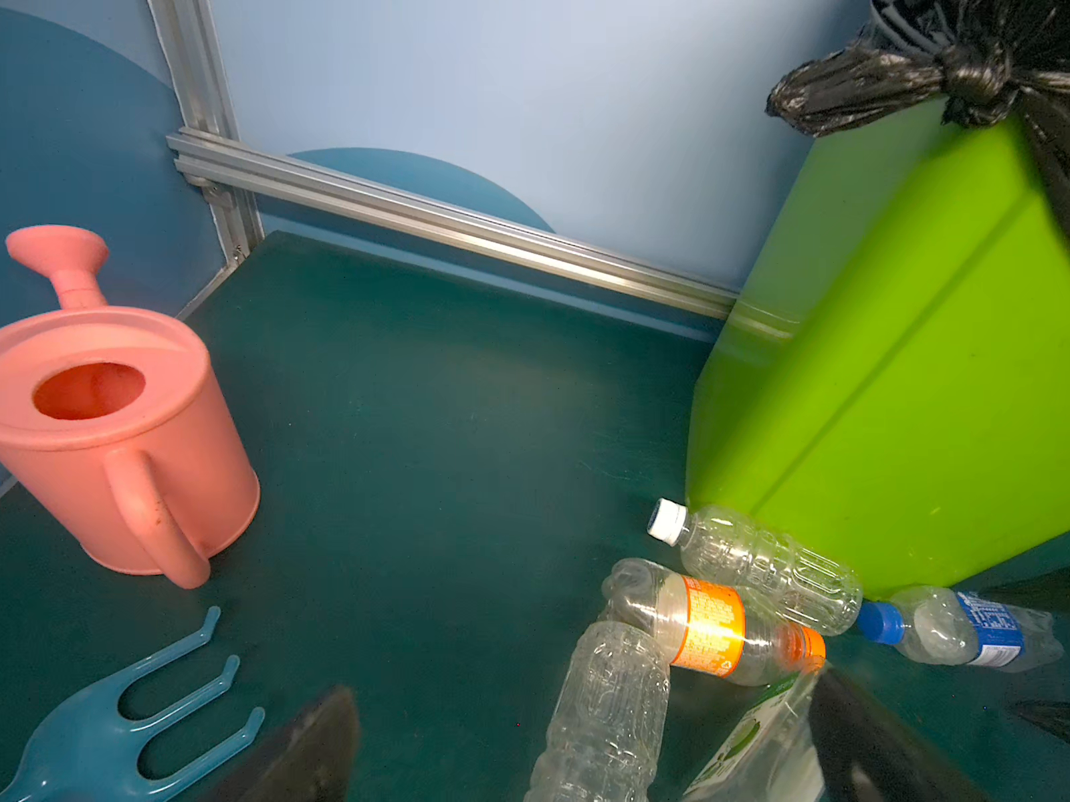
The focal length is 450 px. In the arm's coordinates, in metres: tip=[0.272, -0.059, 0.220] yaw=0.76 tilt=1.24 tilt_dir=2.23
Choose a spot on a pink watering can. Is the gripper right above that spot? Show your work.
Pink watering can: at (101, 430)
Spot straight below the gripper: below the image
Error right in the image ≈ -0.192 m
Error up in the image ≈ 0.117 m
Image right, in the arm's axes = (cos(yaw), sin(yaw)) = (cos(0.76), sin(0.76)) = (0.725, 0.689)
Image up, in the arm's axes = (-sin(yaw), cos(yaw)) = (-0.689, 0.725)
Move = error right × image right + error up × image up = -0.192 × (0.725, 0.689) + 0.117 × (-0.689, 0.725) = (-0.220, -0.047) m
Target = tip + move = (0.272, -0.059) + (-0.220, -0.047) = (0.052, -0.106) m
Length of the move = √((-0.220)² + (-0.047)²) = 0.225 m
Lined up (within 0.02 m)? 0.225 ≥ 0.02, so no
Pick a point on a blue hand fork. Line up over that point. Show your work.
Blue hand fork: at (101, 736)
Spot straight below the gripper: below the image
Error right in the image ≈ -0.183 m
Error up in the image ≈ 0.029 m
Image right, in the arm's axes = (cos(yaw), sin(yaw)) = (cos(0.76), sin(0.76)) = (0.725, 0.689)
Image up, in the arm's axes = (-sin(yaw), cos(yaw)) = (-0.689, 0.725)
Move = error right × image right + error up × image up = -0.183 × (0.725, 0.689) + 0.029 × (-0.689, 0.725) = (-0.153, -0.105) m
Target = tip + move = (0.272, -0.059) + (-0.153, -0.105) = (0.119, -0.164) m
Length of the move = √((-0.153)² + (-0.105)²) = 0.186 m
Lined up before moving (within 0.02 m)? 0.186 ≥ 0.02, so no
